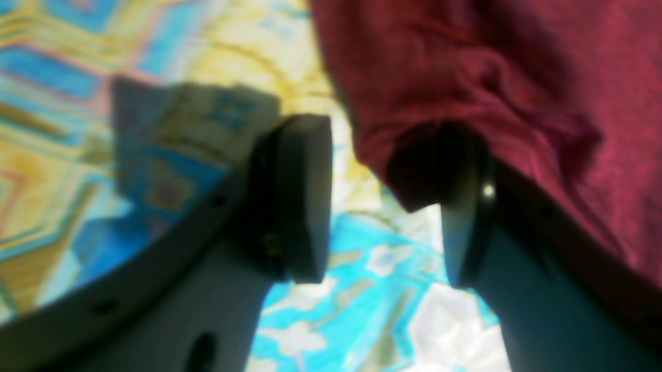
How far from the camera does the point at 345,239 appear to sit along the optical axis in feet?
0.404

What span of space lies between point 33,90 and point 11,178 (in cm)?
2.2

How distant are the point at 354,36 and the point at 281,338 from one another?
0.304 feet

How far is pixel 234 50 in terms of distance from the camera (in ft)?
0.334

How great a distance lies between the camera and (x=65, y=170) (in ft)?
0.338

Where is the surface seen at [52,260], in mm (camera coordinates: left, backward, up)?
(69, -108, -18)

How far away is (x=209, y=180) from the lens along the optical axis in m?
0.110

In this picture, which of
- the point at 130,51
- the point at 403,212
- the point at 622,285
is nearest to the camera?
the point at 622,285

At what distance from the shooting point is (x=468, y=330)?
5.68 inches

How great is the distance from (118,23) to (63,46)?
0.043 feet

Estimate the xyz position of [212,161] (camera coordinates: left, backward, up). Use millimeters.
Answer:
(31, -109, 7)

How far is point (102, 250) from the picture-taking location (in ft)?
0.360

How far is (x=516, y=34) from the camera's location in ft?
0.334

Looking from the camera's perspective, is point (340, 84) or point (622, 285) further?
point (340, 84)

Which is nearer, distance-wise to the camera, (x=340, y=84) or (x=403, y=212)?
(x=340, y=84)

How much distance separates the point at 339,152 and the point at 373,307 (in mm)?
56

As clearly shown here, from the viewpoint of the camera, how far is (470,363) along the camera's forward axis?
14.9 centimetres

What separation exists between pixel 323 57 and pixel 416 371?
0.114 meters

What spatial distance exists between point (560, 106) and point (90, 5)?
124mm

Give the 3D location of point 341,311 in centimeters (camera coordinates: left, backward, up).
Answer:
(-0.4, -13.0, -4.1)

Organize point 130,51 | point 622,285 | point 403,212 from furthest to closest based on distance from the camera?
1. point 403,212
2. point 130,51
3. point 622,285

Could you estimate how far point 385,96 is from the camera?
0.334ft
